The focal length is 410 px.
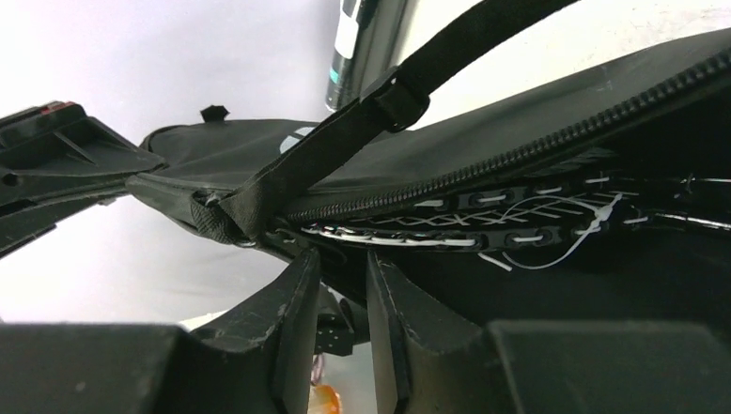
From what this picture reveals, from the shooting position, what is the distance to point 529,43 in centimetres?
29.2

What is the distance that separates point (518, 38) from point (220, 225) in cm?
25.9

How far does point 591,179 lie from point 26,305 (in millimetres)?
816

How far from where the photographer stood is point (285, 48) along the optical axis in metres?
0.64

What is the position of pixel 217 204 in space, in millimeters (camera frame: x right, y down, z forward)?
(-56, -1, 152)

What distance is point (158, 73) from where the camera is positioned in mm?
585

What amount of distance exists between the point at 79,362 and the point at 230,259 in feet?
2.49

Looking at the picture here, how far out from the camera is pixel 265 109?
674 millimetres

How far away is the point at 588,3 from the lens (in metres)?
0.25

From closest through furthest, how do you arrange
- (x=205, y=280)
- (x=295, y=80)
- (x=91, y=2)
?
(x=91, y=2), (x=295, y=80), (x=205, y=280)

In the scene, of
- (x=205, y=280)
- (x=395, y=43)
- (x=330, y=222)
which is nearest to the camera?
(x=330, y=222)

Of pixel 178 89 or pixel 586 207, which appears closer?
pixel 586 207

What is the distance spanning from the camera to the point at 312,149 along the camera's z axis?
5.03 inches

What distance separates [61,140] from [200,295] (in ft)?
1.84

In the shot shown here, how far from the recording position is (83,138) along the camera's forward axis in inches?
10.50

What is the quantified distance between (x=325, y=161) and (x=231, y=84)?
22.46 inches

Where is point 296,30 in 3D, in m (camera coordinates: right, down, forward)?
(-0.109, -0.278, 0.634)

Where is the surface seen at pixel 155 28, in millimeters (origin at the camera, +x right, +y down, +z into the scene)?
(-296, -252, 558)

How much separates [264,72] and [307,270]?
59.7cm

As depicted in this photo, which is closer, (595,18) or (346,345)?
(595,18)

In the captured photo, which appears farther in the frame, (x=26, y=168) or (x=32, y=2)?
(x=32, y=2)

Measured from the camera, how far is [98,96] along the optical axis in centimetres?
56.7

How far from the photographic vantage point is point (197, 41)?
58.8cm
